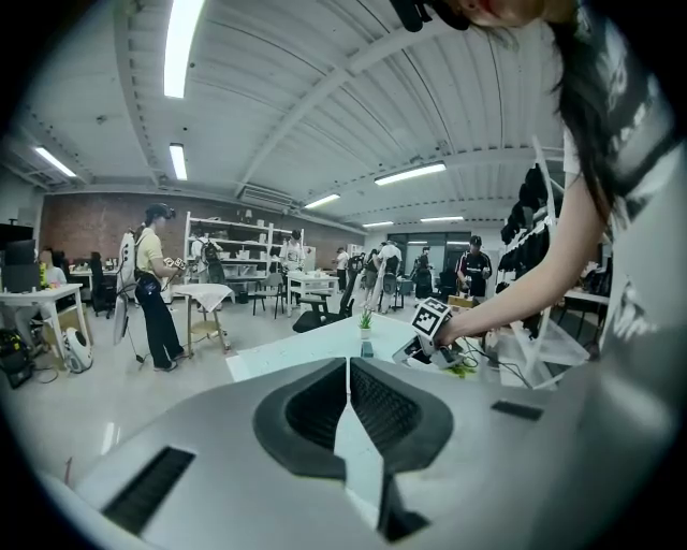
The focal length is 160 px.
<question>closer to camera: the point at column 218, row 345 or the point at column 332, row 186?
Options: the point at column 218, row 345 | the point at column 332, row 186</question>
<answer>the point at column 218, row 345</answer>
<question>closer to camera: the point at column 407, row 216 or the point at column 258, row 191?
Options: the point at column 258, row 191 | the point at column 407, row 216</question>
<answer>the point at column 258, row 191</answer>
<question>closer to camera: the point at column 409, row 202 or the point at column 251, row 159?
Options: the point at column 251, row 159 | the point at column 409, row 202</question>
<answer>the point at column 251, row 159</answer>
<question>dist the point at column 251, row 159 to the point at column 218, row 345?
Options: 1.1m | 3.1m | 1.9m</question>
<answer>3.1m</answer>
